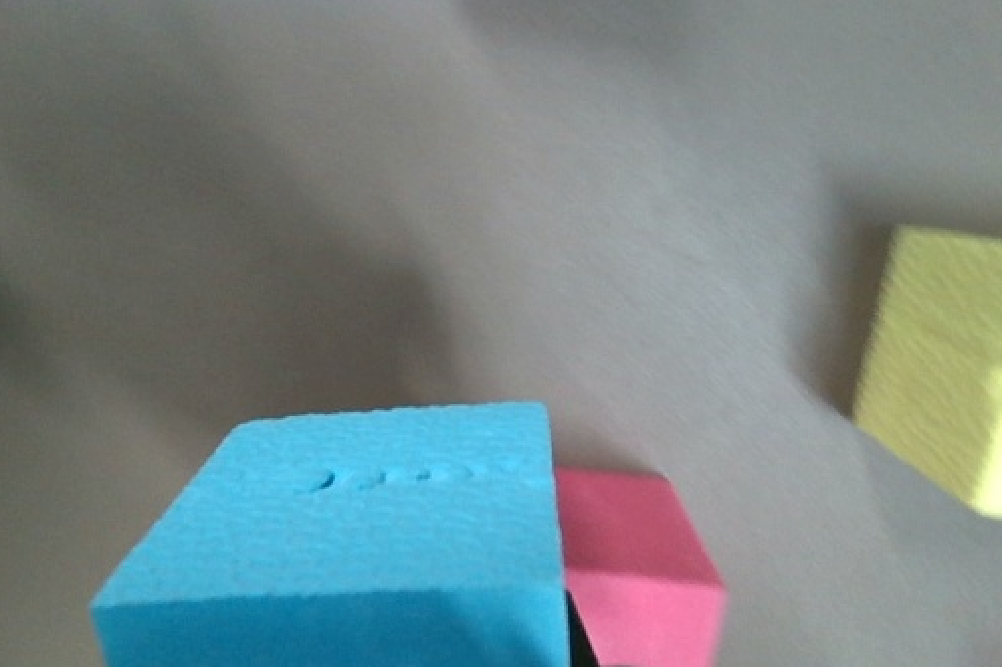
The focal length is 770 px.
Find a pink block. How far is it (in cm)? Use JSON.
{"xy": [642, 580], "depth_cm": 17.3}
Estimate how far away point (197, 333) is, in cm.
22.4
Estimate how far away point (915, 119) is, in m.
0.20
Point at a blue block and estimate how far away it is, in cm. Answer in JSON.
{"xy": [335, 626], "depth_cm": 9.1}
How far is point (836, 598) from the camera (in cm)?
23.7
